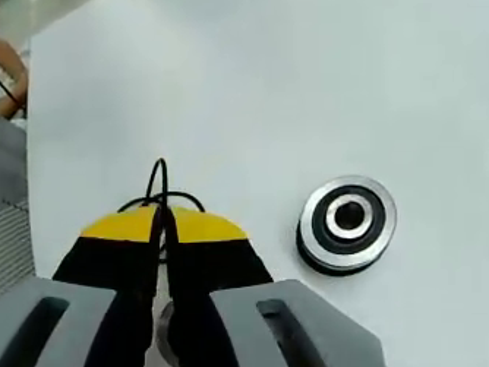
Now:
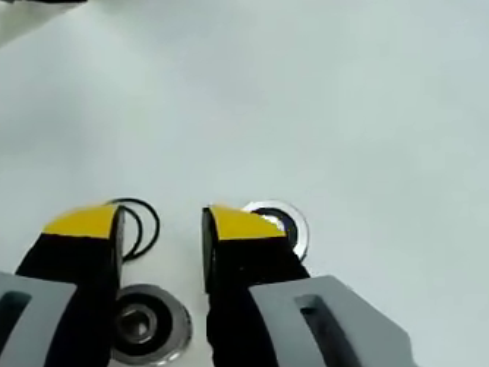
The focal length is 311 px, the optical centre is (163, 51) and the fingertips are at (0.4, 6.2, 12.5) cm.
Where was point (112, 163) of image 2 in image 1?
[156, 145]
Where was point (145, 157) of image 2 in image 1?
[194, 139]
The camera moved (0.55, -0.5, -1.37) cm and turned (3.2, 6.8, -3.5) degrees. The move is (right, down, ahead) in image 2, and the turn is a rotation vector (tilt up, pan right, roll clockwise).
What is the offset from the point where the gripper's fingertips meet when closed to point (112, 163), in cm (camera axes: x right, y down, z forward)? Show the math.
Same point in image 1: (156, 145)
Lens distortion: small
Without the rotation = (156, 145) rotated by (-3.2, -6.8, 3.5) degrees = (112, 164)
Shift in y = 164 − 163 = 1 px, too small to triangulate
Depth ≈ 21.1 cm
Right of the camera ≈ -3.7 cm
Down from the camera ≈ 8.0 cm
Offset = (right, down, depth) − fingertips = (-3.7, 8.0, 21.1) − (0.4, 6.2, 12.5) = (-4.1, 1.8, 8.6) cm
Between the fingers? no
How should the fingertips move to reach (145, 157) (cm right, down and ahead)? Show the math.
Same point in image 1: (194, 139)
Lens distortion: small
Without the rotation = (194, 139) rotated by (-3.2, -6.8, 3.5) degrees = (151, 158)
Shift in x = 151 − 145 = 6 px, too small to triangulate
Depth ≈ 20.7 cm
Right of the camera ≈ -1.2 cm
Down from the camera ≈ 7.3 cm
Offset = (right, down, depth) − fingertips = (-1.2, 7.3, 20.7) − (0.4, 6.2, 12.5) = (-1.6, 1.1, 8.2) cm
Between the fingers? no
